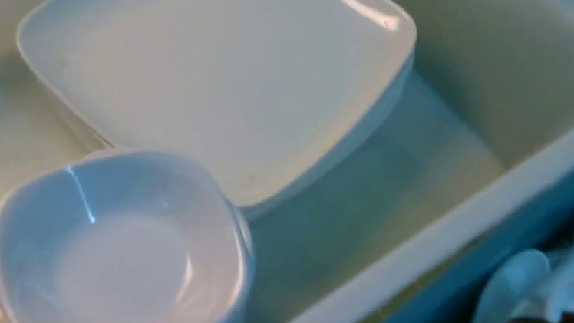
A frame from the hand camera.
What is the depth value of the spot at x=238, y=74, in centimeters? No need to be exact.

About 54 cm.

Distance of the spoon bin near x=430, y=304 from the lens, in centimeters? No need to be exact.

About 39 cm.

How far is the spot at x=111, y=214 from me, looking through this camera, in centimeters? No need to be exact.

About 38 cm.

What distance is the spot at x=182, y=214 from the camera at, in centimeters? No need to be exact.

About 38 cm.

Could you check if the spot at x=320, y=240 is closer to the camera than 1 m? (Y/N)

Y.

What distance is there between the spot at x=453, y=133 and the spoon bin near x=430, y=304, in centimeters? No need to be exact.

About 23 cm.

